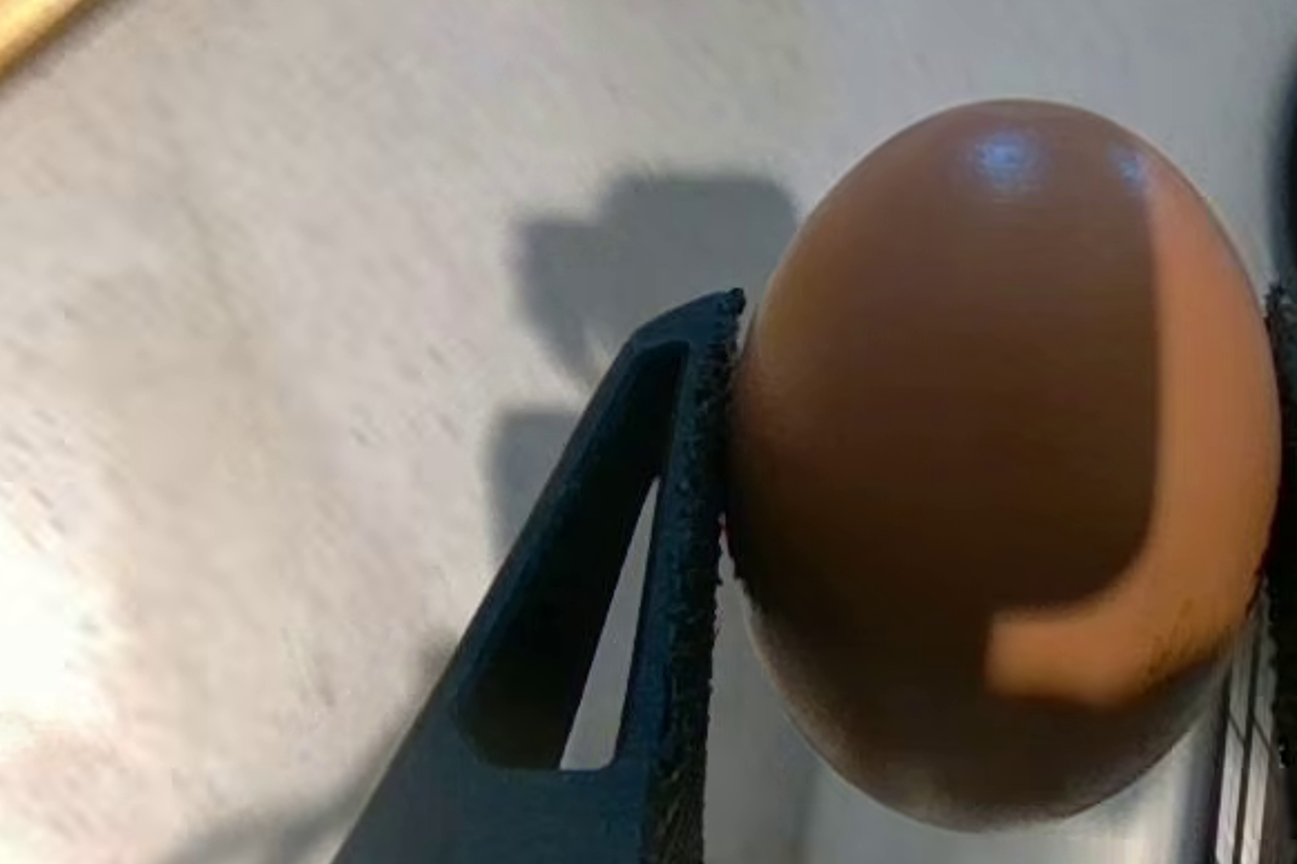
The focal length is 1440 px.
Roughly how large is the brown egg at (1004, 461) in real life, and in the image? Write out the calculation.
Physical size ≈ 5.3 cm
Opposite edges: (1004, 103), (1004, 820)
Apparent size = 820 - 103 = 717 px
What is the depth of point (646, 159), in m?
0.408
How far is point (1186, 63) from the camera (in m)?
0.482
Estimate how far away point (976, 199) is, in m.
0.098
